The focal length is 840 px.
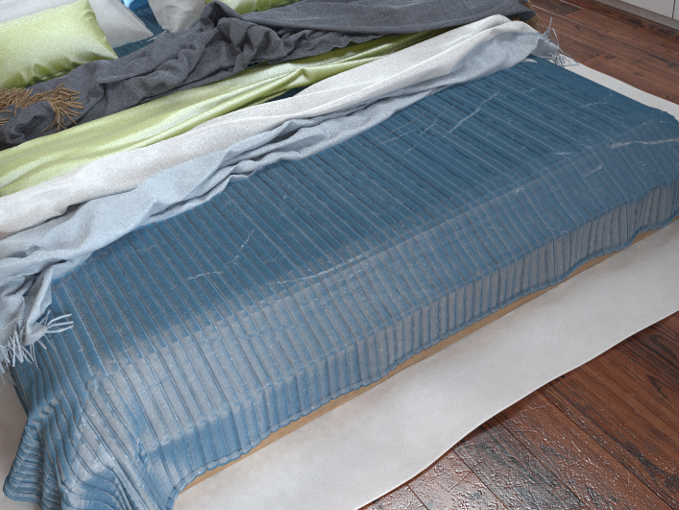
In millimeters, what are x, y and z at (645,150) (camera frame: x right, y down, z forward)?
(852, -293, 2376)

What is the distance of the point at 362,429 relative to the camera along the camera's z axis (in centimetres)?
202

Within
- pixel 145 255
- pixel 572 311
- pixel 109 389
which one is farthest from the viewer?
pixel 572 311

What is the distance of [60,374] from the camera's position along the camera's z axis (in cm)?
182

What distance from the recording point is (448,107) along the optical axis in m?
2.54

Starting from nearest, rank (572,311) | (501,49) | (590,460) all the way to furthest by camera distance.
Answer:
(590,460) < (572,311) < (501,49)

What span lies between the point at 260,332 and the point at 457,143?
847mm

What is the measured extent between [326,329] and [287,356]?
0.11 meters

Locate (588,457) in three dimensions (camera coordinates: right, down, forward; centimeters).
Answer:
(53, 42, 194)

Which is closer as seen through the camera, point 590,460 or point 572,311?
point 590,460

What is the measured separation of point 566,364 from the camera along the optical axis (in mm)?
2127

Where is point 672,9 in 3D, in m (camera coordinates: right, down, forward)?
(1.39, -1.02, 3.45)

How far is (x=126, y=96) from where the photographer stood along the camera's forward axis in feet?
8.39

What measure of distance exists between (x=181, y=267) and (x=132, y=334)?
0.23 metres

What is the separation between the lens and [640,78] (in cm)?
322

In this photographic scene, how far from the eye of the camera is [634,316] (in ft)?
7.31

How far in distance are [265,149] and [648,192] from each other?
104 centimetres

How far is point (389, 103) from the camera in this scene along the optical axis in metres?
2.53

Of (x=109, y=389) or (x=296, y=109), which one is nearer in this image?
(x=109, y=389)

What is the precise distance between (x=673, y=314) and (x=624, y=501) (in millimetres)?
589

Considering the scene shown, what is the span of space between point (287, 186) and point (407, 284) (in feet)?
1.47

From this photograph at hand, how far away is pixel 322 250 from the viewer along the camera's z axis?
205 centimetres
